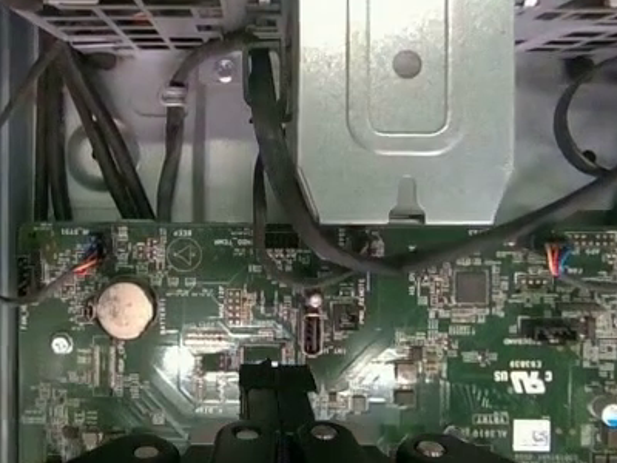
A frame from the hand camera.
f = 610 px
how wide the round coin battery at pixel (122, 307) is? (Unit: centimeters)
around 2.1 centimeters

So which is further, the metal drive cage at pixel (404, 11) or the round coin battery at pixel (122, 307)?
the round coin battery

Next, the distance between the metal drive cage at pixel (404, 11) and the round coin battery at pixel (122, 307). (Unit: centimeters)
around 14.1 centimeters

